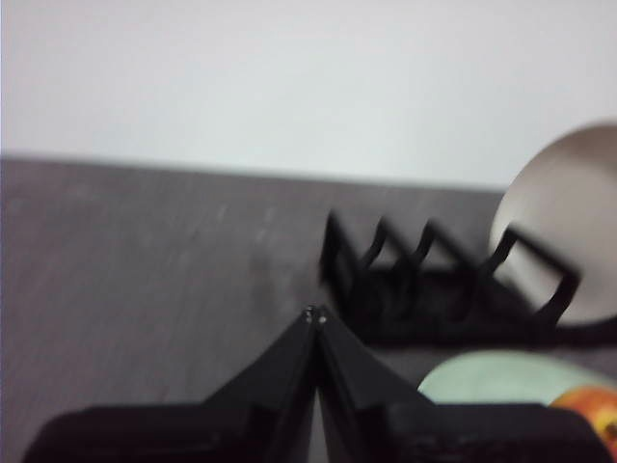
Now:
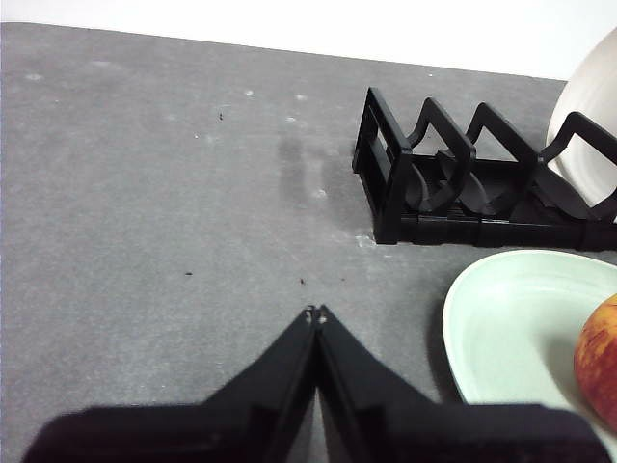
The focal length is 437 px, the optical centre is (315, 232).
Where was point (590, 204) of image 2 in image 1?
[535, 309]
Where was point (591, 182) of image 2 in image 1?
[534, 289]
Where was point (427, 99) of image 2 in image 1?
[382, 217]
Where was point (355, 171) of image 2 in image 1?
[321, 283]
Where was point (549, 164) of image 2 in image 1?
[495, 273]
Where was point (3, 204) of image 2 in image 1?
out of view
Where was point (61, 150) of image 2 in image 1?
[39, 276]
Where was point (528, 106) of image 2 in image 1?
[472, 218]
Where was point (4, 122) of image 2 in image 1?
out of view
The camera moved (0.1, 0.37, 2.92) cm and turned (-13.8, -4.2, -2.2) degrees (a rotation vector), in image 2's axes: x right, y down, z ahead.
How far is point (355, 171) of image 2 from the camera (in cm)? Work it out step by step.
Match in image 1: (321, 283)
Lens distortion: small
Without the rotation = (321, 283) rotated by (13.8, 4.2, 2.2) degrees = (353, 178)
Parallax in y = 178 − 171 = 7 px, too small to triangulate
Depth ≈ 41.3 cm
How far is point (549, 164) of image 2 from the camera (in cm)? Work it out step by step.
Match in image 1: (495, 273)
Lens distortion: small
Without the rotation = (495, 273) rotated by (13.8, 4.2, 2.2) degrees = (535, 175)
Parallax in x = 535 − 549 = -14 px
Pixels from centre = 535 − 315 = 220 px
Depth = (focal length × move right − pixels from centre × move ahead) / parallax = (437 × 0.1 − 220 × 2.92) / (-14) = (43.7 − 642.4) / (-14) = -598.7 / (-14) = 42.8 cm
